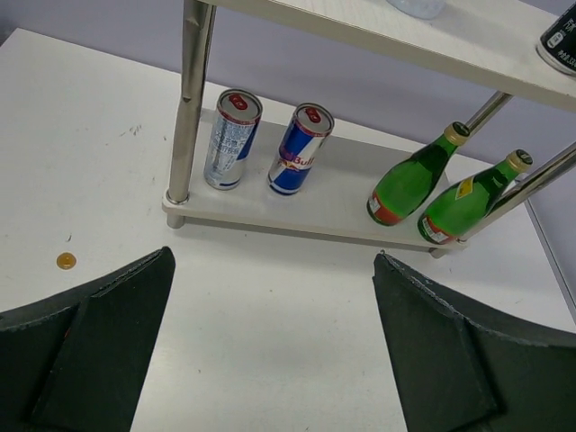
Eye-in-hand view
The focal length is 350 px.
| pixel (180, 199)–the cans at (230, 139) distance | 0.11 m |
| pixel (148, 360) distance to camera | 0.13 m |
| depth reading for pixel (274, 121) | 0.70 m |
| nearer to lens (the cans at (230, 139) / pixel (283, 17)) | pixel (283, 17) |
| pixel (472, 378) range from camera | 0.07 m |
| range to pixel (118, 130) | 0.57 m |
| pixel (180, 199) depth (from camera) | 0.46 m |
